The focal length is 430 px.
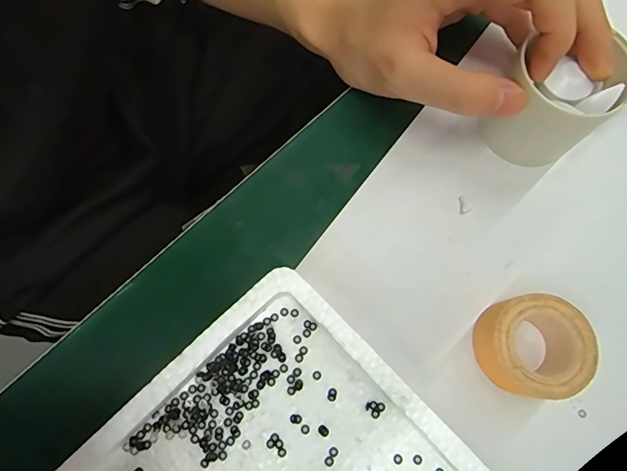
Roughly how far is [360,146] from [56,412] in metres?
0.21

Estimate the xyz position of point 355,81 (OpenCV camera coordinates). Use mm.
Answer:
(24, -86, 243)

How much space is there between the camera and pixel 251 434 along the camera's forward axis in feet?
0.61

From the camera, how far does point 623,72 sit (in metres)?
0.20

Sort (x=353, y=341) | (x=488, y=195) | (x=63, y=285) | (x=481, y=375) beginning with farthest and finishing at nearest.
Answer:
(x=63, y=285), (x=488, y=195), (x=481, y=375), (x=353, y=341)

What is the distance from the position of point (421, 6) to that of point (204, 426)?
21.8cm

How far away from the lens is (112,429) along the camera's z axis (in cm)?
17.8

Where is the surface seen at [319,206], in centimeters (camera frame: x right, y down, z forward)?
(0.3, -1.6, 23.8)

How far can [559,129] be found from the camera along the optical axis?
206mm

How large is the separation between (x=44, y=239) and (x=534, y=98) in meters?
0.38

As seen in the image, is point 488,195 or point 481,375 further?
point 488,195

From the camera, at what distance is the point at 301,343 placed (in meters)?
0.20

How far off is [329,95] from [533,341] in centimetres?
26.9

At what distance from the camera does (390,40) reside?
217 millimetres

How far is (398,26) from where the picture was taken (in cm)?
21.5

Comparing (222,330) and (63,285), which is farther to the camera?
(63,285)

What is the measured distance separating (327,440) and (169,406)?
71 millimetres

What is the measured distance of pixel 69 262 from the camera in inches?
15.21

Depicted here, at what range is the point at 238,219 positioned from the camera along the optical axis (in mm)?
234

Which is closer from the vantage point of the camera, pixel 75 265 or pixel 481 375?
pixel 481 375

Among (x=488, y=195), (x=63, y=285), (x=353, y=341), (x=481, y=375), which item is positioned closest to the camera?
(x=353, y=341)

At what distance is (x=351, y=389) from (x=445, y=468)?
0.05m

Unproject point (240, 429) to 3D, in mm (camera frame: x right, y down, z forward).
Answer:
(-32, 84, 187)
